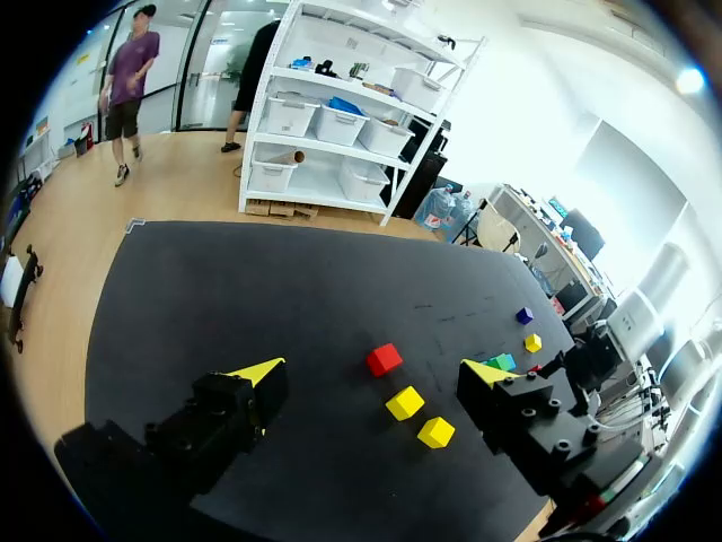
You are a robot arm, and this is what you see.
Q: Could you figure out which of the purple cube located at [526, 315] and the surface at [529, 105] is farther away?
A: The surface at [529, 105].
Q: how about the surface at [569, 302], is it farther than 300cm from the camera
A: Nope.
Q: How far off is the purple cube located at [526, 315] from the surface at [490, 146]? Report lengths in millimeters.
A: Around 2413mm.
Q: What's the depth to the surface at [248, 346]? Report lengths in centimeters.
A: Around 24.5cm.
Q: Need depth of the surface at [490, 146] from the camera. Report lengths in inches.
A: Around 83.3in.
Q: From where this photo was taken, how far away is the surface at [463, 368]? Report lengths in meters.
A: Around 0.100m.
